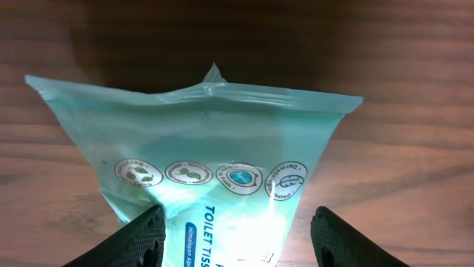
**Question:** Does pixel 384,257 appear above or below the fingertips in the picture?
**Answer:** below

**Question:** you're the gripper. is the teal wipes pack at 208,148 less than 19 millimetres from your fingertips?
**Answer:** no

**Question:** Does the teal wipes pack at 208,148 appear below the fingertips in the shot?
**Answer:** no

